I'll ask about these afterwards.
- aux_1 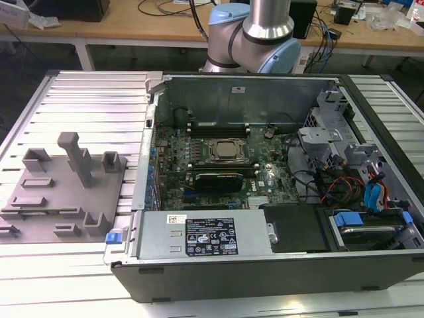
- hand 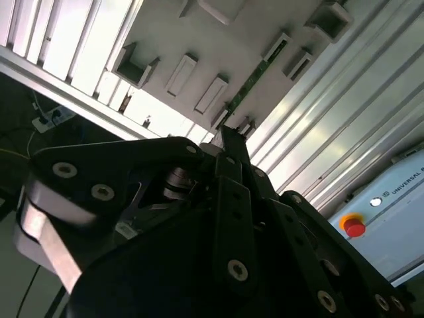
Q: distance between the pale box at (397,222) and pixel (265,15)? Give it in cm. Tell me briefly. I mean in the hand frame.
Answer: Roughly 38 cm.
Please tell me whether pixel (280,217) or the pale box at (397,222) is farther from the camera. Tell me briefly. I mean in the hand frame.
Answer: The pale box at (397,222) is the farther one.
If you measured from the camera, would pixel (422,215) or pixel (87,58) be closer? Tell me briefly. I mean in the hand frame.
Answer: Looks like pixel (87,58).
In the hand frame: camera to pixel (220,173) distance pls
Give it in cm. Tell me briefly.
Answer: Maybe 11 cm.
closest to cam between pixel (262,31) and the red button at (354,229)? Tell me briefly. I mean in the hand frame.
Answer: Pixel (262,31), by the look of it.
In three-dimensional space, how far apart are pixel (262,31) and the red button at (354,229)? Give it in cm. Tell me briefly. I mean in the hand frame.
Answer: I get 31 cm.
